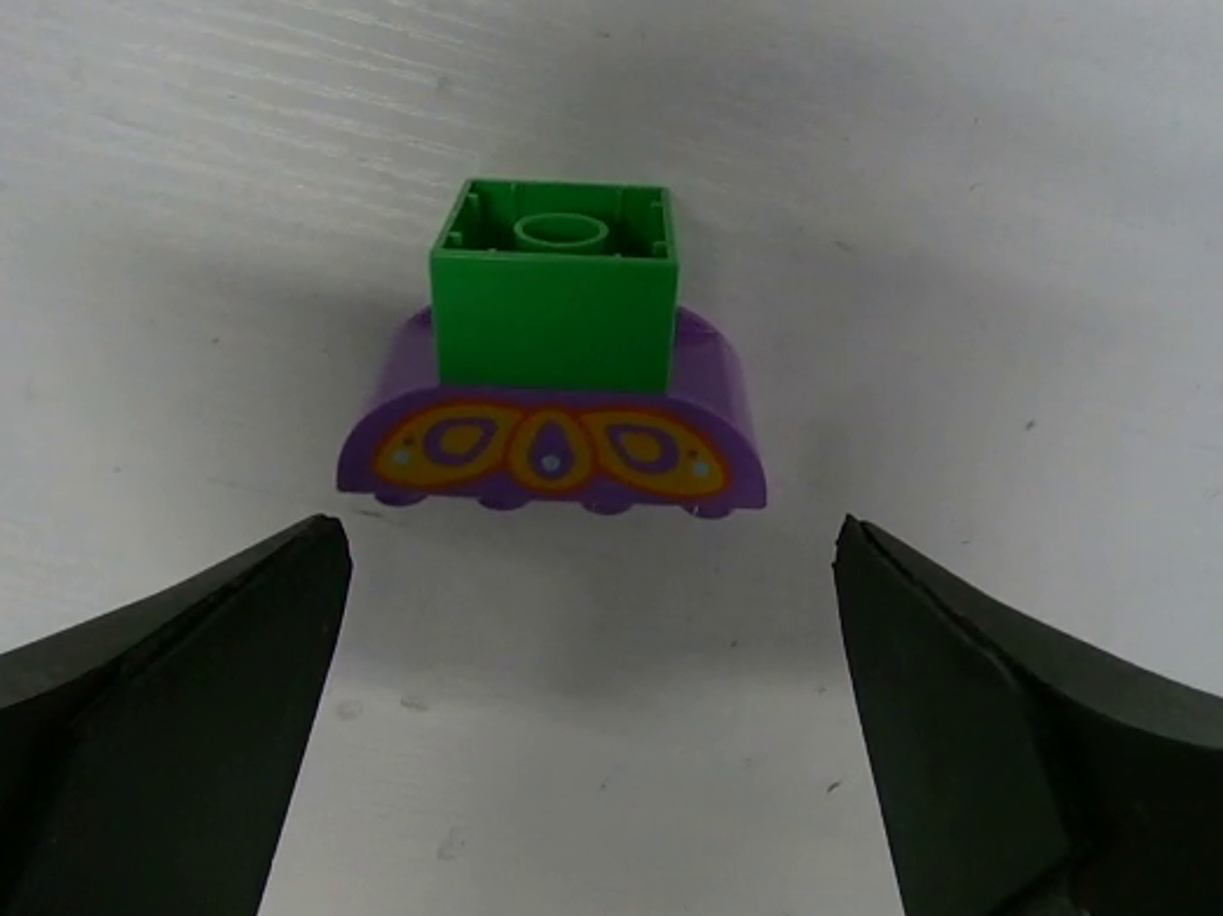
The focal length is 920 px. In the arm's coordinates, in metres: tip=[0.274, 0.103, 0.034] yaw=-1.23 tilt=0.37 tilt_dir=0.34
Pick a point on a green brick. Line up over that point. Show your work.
Green brick: at (551, 275)
Spot straight below the gripper: (595, 467)
Error right in the picture: about -0.004 m
Error up in the picture: about 0.049 m
Picture right, in the arm's axes = (cos(yaw), sin(yaw)) = (cos(-1.23), sin(-1.23)) = (0.334, -0.942)
Picture up, in the arm's axes = (-sin(yaw), cos(yaw)) = (0.942, 0.334)
Move = error right * picture right + error up * picture up = -0.004 * (0.334, -0.942) + 0.049 * (0.942, 0.334) = (0.045, 0.020) m
Goal = tip + move = (0.274, 0.103) + (0.045, 0.020) = (0.319, 0.123) m
Distance to move = sqrt(0.045^2 + 0.020^2) = 0.049 m
Lined up to begin with (within 0.02 m)? 0.049 >= 0.02, so no
